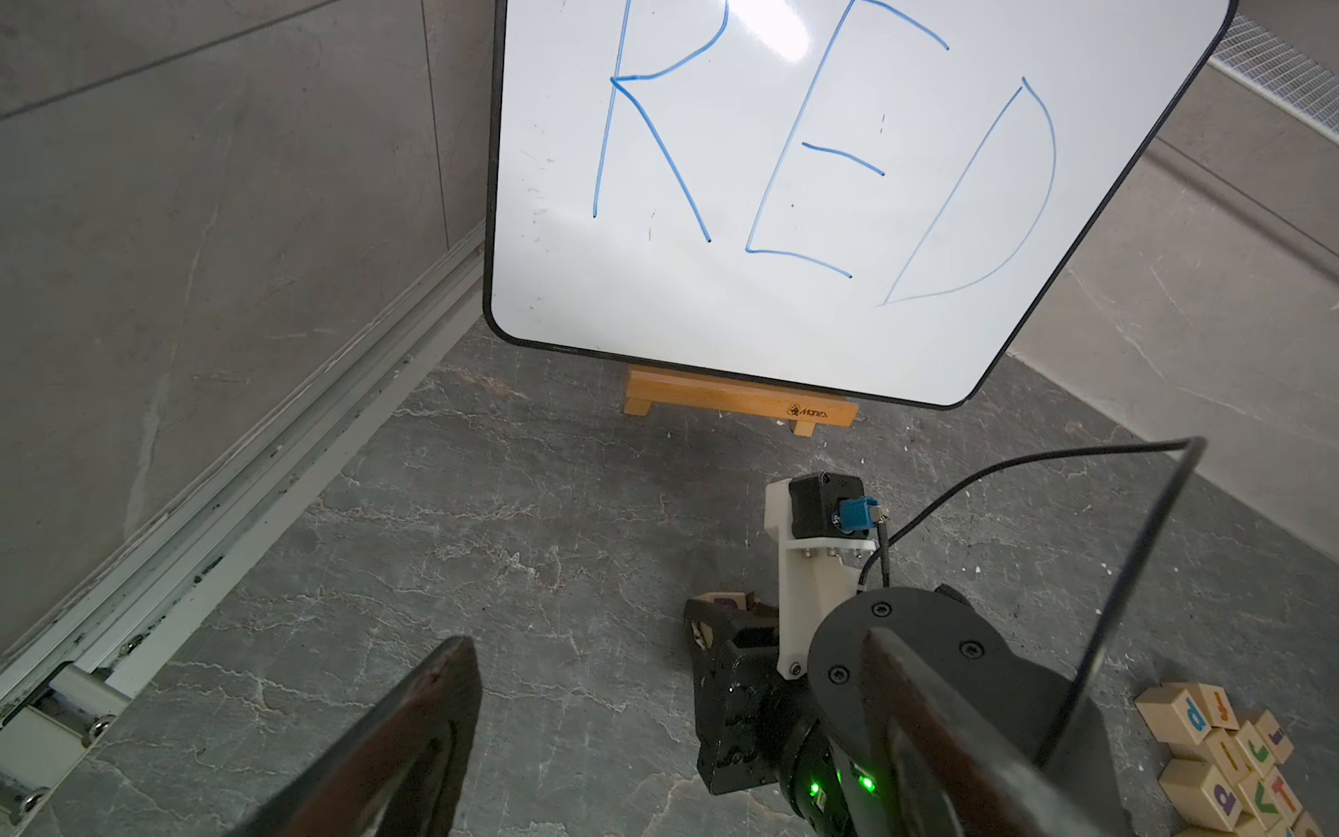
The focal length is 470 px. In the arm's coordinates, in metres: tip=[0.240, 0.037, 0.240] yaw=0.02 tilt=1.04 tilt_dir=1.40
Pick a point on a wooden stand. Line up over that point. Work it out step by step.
Wooden stand: pixel (653, 385)
Going straight down, the gripper lands at: (556, 689)
Gap right in the image ≈ 0.043 m
Gap up in the image ≈ 0.176 m
Image right, in the arm's axes = (cos(yaw), sin(yaw)) = (cos(0.02), sin(0.02)) = (1.000, 0.020)
Image up, in the arm's axes = (-sin(yaw), cos(yaw)) = (-0.020, 1.000)
Move = gap right × image right + gap up × image up = 0.043 × (1.000, 0.020) + 0.176 × (-0.020, 1.000) = (0.039, 0.177) m
Target = tip + move = (0.240, 0.037) + (0.039, 0.177) = (0.279, 0.214) m
Length of the move = √(0.039² + 0.177²) = 0.181 m
Lined up already (within 0.02 m)? 0.181 ≥ 0.02, so no
